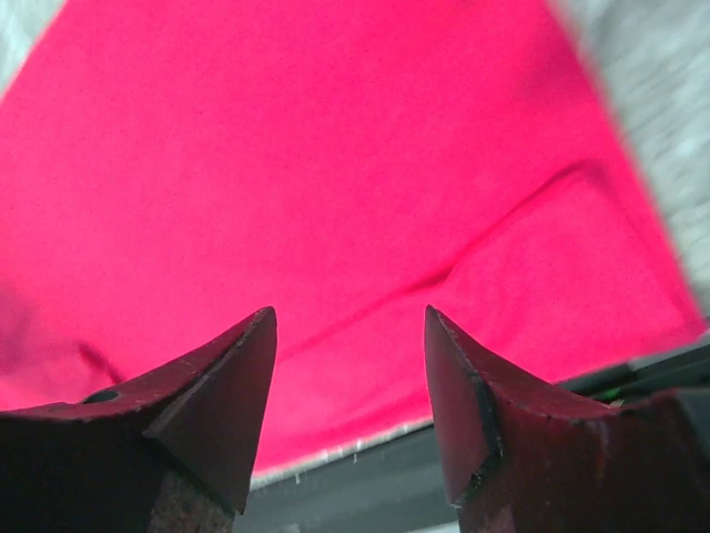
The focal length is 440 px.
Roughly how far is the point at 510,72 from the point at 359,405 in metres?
0.260

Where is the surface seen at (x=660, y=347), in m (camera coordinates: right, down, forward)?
(0.179, 0.050, 0.261)

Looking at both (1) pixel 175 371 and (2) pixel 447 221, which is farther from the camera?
(2) pixel 447 221

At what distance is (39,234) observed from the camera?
32.1 centimetres

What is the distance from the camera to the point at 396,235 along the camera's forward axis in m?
0.257

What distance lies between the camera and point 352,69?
0.213 m

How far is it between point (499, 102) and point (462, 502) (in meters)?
0.174

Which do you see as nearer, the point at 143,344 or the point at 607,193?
the point at 607,193

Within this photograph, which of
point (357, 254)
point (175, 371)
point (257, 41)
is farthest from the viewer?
point (357, 254)

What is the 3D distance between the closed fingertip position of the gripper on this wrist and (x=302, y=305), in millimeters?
160

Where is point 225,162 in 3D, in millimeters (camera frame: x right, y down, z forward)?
(-81, -60, 257)

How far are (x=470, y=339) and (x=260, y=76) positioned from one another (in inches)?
7.10

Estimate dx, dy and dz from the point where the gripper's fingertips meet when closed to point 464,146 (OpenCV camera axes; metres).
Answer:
(0.056, -0.078, 0.069)

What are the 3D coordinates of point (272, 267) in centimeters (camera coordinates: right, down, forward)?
(-6.1, 0.2, 29.2)

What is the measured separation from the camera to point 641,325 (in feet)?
0.840

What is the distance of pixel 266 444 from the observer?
0.405 meters

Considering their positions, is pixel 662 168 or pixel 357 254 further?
pixel 357 254

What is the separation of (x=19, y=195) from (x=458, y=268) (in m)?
0.307

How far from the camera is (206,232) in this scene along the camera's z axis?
0.288 metres

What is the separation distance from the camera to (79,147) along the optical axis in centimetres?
27.2

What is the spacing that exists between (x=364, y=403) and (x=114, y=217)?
0.749 ft

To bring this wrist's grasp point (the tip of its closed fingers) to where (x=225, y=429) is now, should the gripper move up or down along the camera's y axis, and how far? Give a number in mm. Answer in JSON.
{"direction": "down", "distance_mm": 18}

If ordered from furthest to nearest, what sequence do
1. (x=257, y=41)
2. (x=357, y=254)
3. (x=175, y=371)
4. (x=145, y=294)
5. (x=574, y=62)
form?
1. (x=145, y=294)
2. (x=357, y=254)
3. (x=257, y=41)
4. (x=574, y=62)
5. (x=175, y=371)

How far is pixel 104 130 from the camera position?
0.261 m

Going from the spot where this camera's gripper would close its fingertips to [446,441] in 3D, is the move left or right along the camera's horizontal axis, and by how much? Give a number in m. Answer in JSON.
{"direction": "right", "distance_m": 0.026}

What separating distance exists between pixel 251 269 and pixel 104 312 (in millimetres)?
151

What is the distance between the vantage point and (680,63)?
0.612 ft
